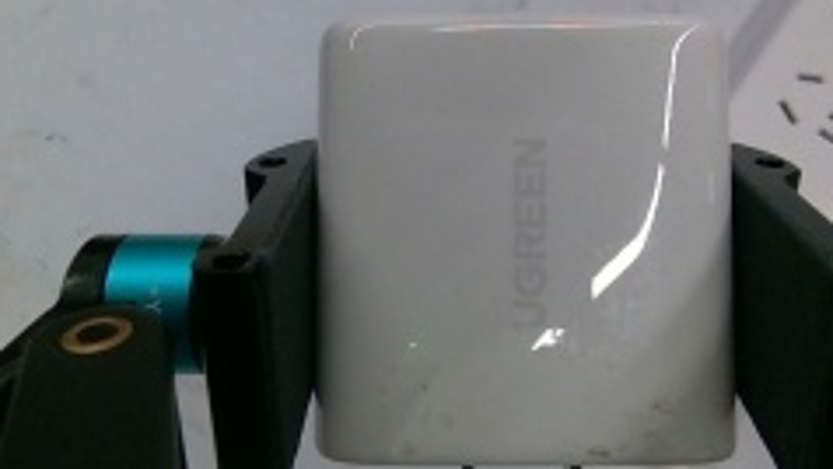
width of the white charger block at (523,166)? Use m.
0.050
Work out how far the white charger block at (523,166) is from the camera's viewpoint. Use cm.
9.3
